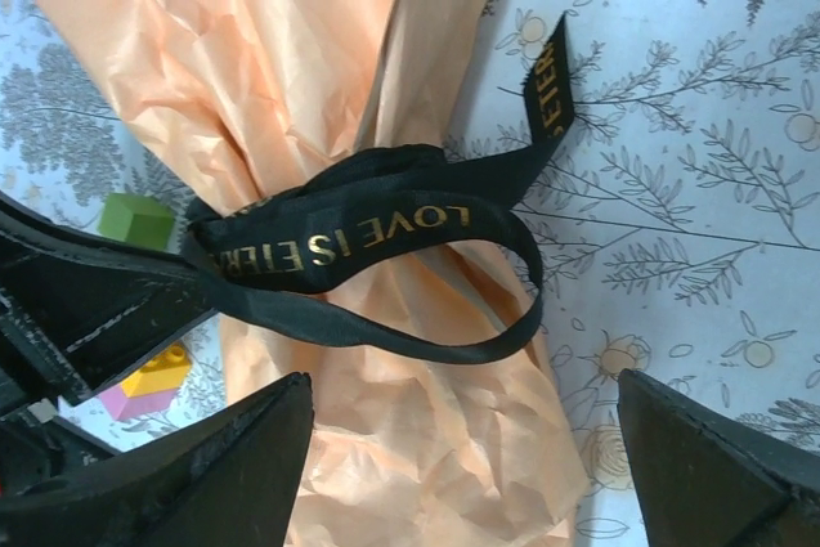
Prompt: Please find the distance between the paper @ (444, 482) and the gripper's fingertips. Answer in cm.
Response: about 5.7 cm

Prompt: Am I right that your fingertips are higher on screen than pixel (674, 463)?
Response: yes

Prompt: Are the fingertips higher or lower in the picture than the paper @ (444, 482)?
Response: higher

